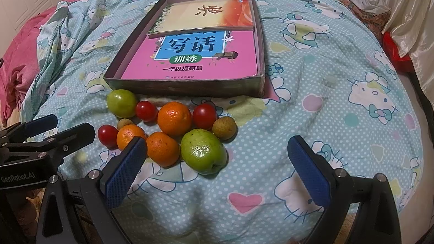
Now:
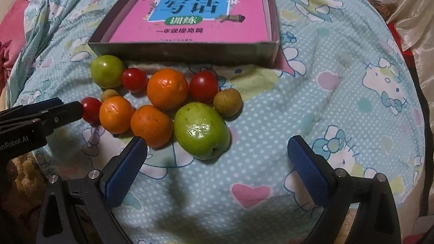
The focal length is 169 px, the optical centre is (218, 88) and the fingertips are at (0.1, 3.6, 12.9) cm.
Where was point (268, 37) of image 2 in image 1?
[257, 70]
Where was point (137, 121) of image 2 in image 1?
[150, 145]
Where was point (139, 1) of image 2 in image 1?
[146, 40]
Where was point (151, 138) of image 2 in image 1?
[162, 159]
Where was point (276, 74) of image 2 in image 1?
[263, 102]
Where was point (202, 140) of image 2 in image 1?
[203, 158]
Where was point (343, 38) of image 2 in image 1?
[328, 62]
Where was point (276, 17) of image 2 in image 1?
[263, 52]
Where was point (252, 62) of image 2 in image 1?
[244, 94]
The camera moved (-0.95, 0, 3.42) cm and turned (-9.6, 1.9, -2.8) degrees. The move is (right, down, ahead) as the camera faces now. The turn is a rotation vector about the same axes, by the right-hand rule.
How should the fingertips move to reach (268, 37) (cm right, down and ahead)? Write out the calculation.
Match in image 1: (257, 70)
Lens distortion: too large to triangulate
Estimated depth: about 17.4 cm
Right of the camera: about 5.5 cm
Down from the camera: about -5.6 cm
Offset = (right, down, depth) - fingertips = (5.5, -5.6, 17.4) - (0.1, 3.6, 12.9) = (5.4, -9.2, 4.5) cm
Would closing now pinch that exact spot? no
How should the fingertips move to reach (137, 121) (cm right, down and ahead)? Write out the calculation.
Match in image 1: (150, 145)
Lens distortion: too large to triangulate
Estimated depth: about 13.6 cm
Right of the camera: about -7.2 cm
Down from the camera: about 3.0 cm
Offset = (right, down, depth) - fingertips = (-7.2, 3.0, 13.6) - (0.1, 3.6, 12.9) = (-7.3, -0.6, 0.7) cm
Would closing now pinch that exact spot? no
